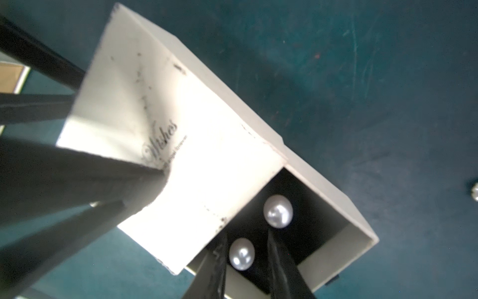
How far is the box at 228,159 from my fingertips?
0.052 m.
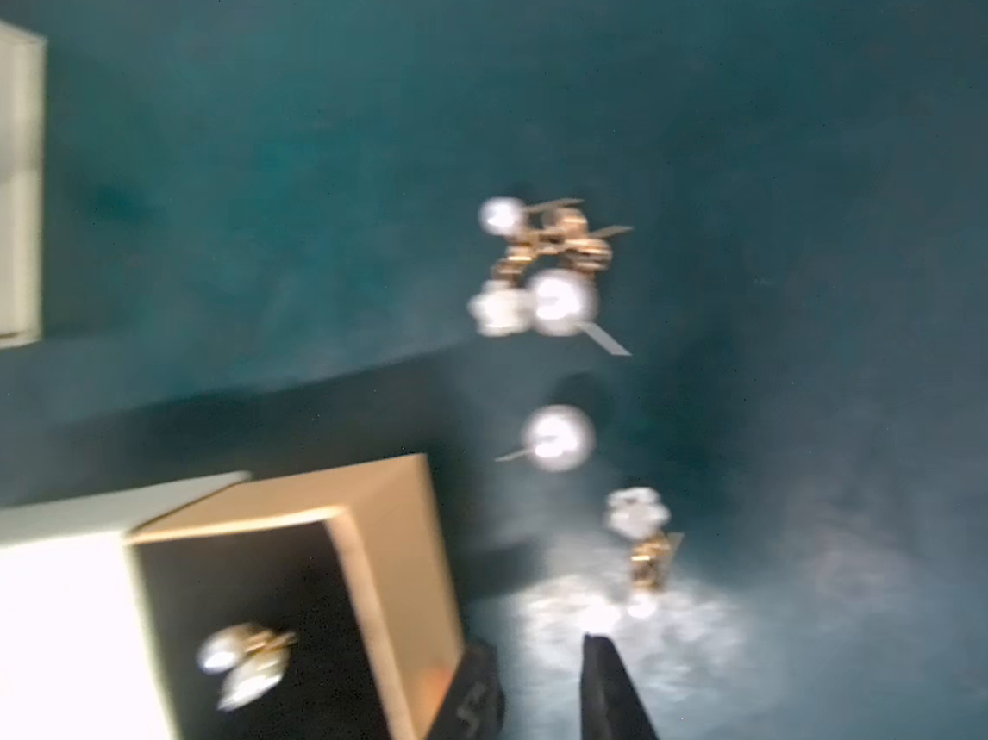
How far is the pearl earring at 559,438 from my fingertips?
0.061 m.
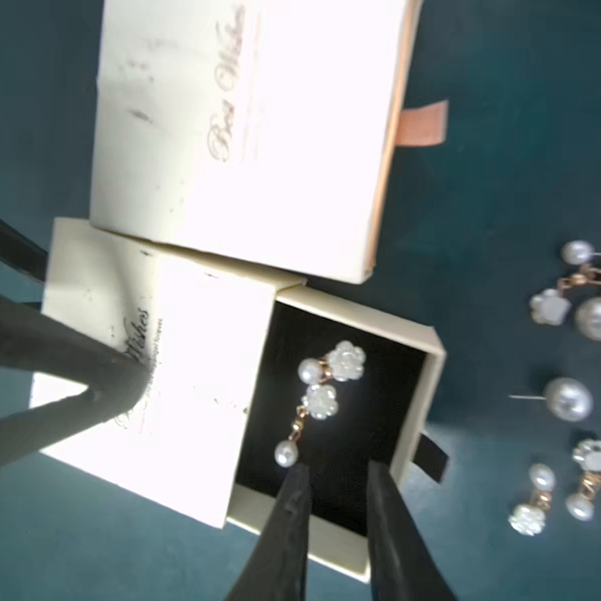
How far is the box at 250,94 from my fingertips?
0.106 m.
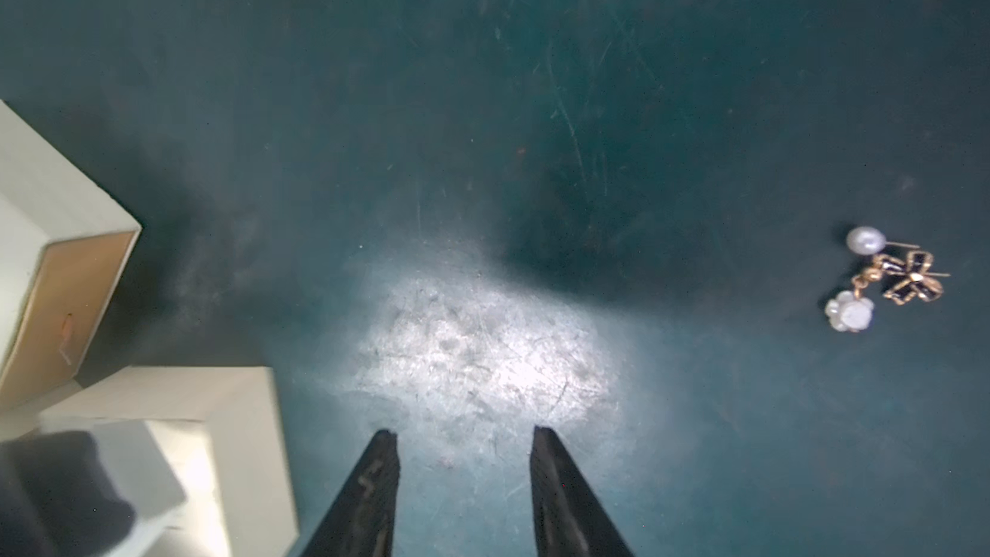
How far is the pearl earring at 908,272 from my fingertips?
0.146 m.
